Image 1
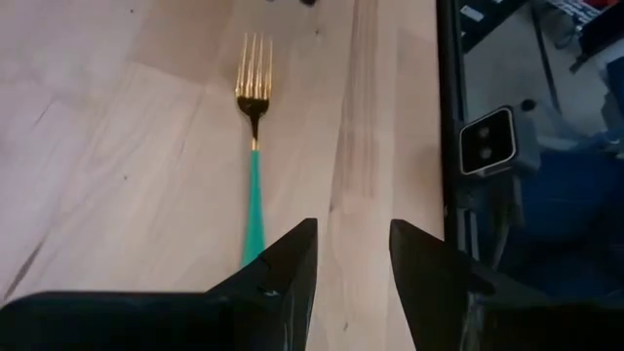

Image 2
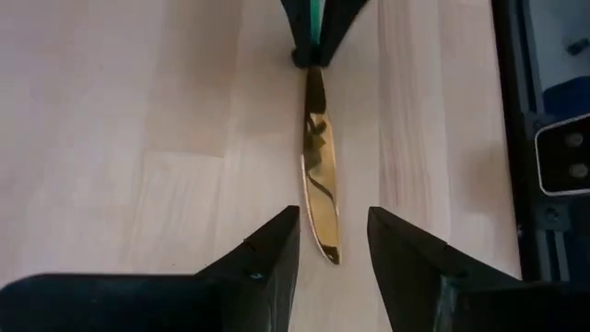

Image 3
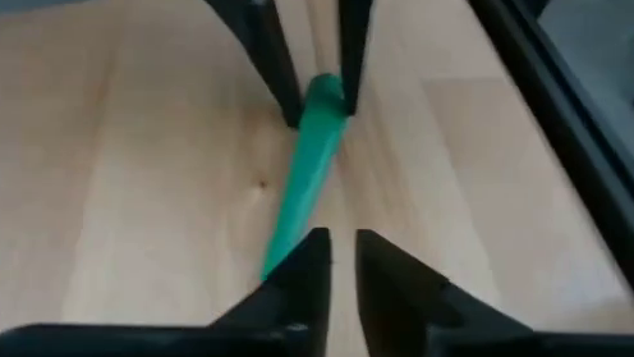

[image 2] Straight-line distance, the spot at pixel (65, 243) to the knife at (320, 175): 13.4 cm.
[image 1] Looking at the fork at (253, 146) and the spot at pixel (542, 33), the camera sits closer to the fork at (253, 146).
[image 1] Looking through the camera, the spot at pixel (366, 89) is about 25.1 cm away.
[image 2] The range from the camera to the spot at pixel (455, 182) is 18.8 cm.
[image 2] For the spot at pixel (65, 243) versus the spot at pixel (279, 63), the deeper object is the spot at pixel (279, 63).
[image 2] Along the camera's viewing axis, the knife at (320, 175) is 17.2 cm out.
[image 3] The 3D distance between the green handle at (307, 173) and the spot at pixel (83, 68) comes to 11.9 cm.
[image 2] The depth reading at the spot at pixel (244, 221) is 16.1 cm.
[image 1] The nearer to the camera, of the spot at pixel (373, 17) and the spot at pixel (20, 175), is the spot at pixel (20, 175).
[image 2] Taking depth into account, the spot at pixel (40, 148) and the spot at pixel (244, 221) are 11.2 cm apart.
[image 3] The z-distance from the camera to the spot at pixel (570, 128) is 18.3 cm.
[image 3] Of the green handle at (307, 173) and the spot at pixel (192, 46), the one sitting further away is the spot at pixel (192, 46).
